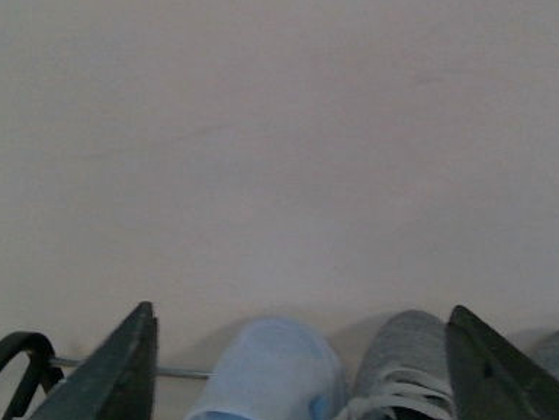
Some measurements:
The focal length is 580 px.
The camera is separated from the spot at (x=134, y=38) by 34.5 cm.
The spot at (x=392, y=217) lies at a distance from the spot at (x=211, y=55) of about 16.4 cm.
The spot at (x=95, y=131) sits 38.8 cm from the camera.
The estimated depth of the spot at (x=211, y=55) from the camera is 34.6 cm.
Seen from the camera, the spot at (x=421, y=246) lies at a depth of 41.6 cm.
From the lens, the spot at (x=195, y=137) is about 38.2 cm away.
